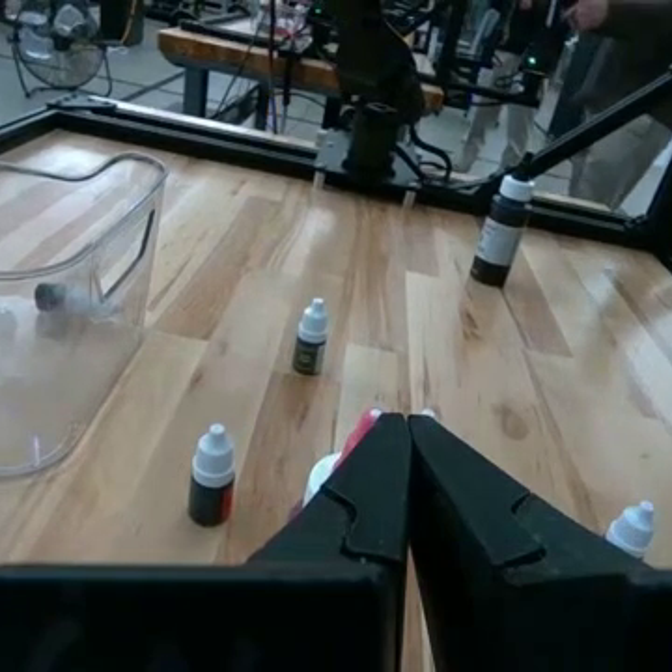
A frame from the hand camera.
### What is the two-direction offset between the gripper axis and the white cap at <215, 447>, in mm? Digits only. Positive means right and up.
(-70, -70)

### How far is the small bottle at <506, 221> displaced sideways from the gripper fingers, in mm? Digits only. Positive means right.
116

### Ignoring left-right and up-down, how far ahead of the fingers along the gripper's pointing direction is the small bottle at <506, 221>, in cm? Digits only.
43.4

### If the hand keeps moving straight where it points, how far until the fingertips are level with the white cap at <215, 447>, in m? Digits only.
0.123

